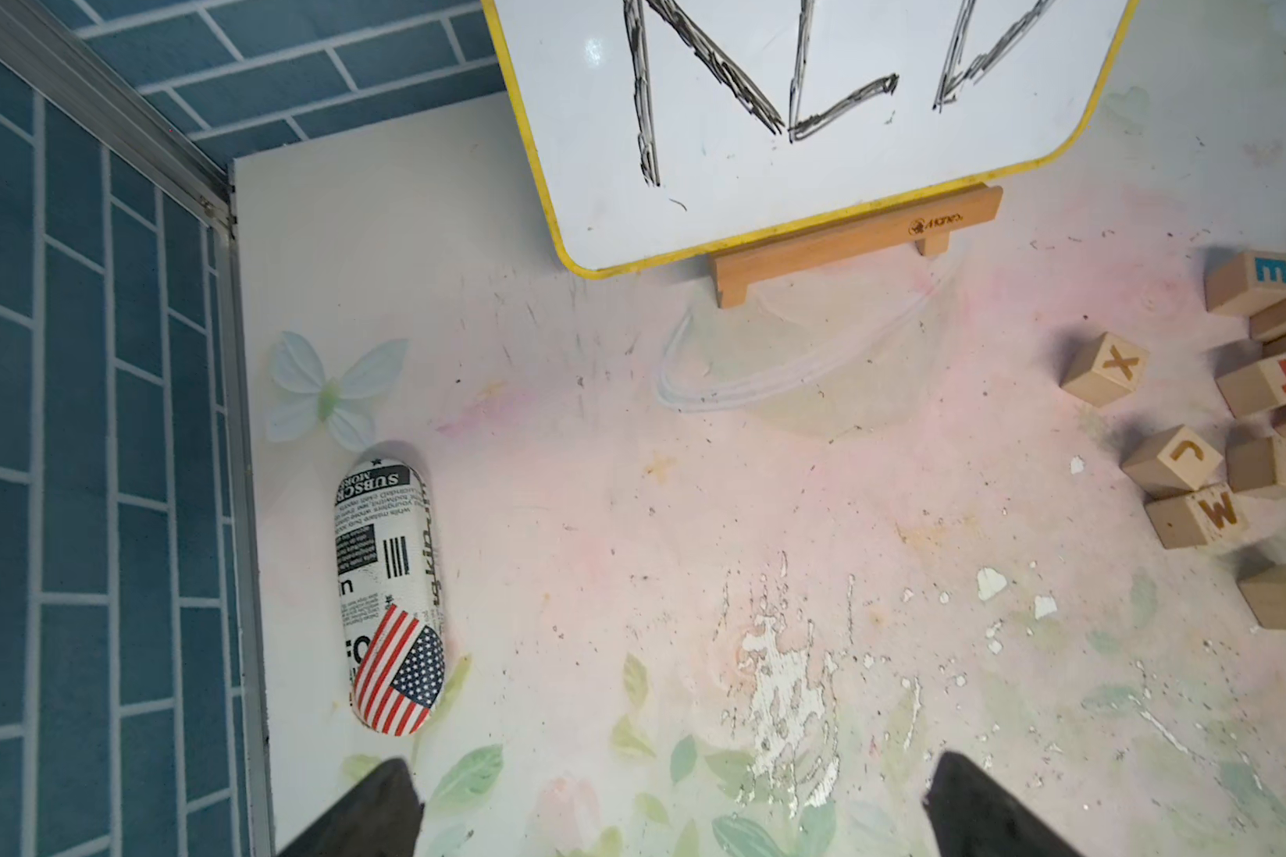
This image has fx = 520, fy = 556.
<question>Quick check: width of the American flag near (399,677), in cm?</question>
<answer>roughly 5.0 centimetres</answer>
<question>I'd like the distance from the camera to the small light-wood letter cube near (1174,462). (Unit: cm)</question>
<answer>32.6 centimetres.</answer>
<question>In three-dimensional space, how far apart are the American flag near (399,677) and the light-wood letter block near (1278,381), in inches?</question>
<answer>They're about 22.6 inches apart.</answer>
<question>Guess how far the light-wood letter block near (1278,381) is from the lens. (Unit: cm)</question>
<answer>The light-wood letter block near (1278,381) sits about 33.3 centimetres away.</answer>
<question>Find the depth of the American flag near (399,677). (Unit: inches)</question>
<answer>Estimated at 12.4 inches.</answer>
